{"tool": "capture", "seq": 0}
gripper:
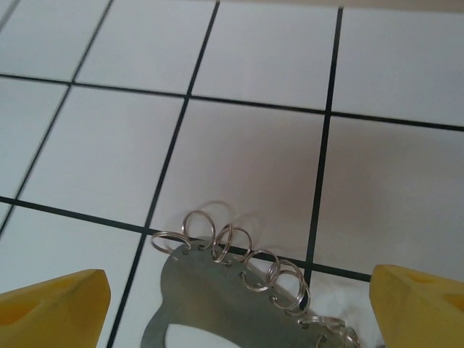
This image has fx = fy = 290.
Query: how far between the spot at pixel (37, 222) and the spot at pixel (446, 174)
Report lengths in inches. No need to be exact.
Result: 10 inches
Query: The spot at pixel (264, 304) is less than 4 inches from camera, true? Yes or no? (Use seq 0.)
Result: No
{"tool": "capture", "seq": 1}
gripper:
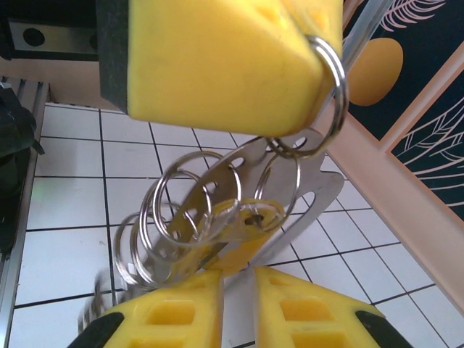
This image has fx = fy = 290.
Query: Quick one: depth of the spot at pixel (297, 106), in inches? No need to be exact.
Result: 2 inches
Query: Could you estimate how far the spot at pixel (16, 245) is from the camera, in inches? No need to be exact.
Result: 14 inches
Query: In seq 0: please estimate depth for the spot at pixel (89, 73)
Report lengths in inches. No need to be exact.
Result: 9 inches
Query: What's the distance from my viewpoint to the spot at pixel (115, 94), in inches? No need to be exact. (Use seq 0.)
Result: 9 inches
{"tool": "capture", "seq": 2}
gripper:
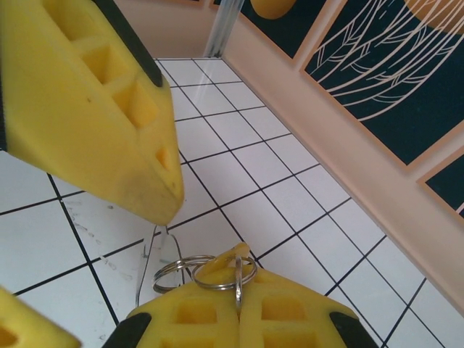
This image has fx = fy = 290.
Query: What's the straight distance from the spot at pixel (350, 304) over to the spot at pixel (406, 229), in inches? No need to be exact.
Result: 10 inches
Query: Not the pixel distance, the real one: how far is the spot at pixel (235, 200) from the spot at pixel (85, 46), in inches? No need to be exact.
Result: 17 inches
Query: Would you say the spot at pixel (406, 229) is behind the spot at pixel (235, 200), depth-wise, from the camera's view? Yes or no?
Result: Yes
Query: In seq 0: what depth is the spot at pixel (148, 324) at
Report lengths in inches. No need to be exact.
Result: 6 inches
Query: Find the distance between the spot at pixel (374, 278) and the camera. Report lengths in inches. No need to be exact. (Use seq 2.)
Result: 19 inches
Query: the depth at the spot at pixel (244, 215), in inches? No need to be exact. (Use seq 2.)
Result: 18 inches
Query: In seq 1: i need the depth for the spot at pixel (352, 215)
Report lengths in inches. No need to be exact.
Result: 26 inches
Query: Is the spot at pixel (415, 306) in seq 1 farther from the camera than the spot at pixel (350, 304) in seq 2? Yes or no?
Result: Yes
